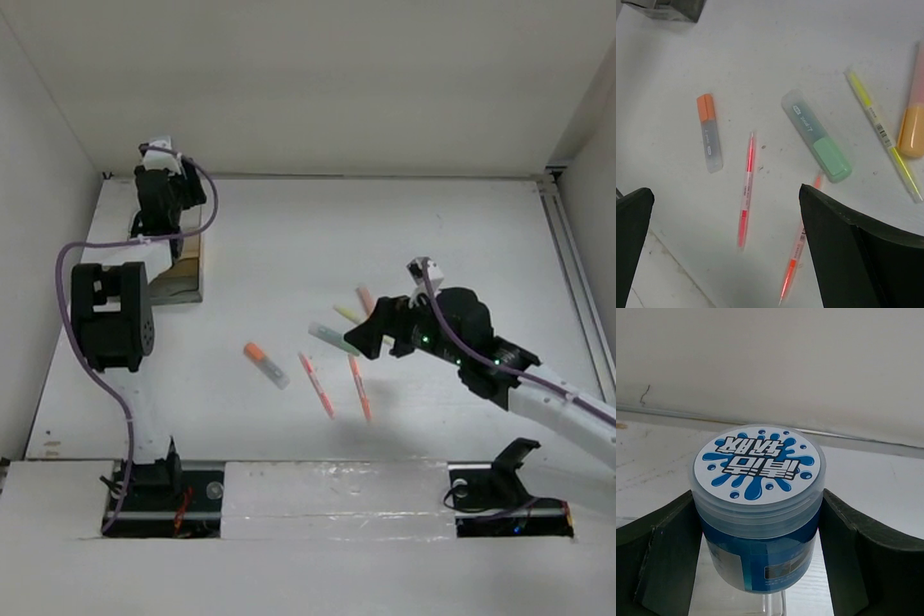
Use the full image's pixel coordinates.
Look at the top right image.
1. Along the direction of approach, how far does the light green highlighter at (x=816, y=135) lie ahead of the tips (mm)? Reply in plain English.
Only counting the approach direction, the light green highlighter at (x=816, y=135) is forward of the fingertip plane by 114 millimeters.
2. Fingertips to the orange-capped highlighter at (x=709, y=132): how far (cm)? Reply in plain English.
The distance from the fingertips to the orange-capped highlighter at (x=709, y=132) is 23.0 centimeters.
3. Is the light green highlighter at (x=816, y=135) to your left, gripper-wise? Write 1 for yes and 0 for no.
0
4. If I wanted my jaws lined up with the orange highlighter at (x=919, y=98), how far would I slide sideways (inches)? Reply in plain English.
Laterally, the orange highlighter at (x=919, y=98) lies away from the gripper tips by 6.6 inches right.
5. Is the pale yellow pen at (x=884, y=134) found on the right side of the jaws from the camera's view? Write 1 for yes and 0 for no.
1
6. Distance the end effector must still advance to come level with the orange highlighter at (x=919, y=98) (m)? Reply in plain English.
In the pointing direction, the distance still to close between the jaws and the orange highlighter at (x=919, y=98) is 0.104 meters.
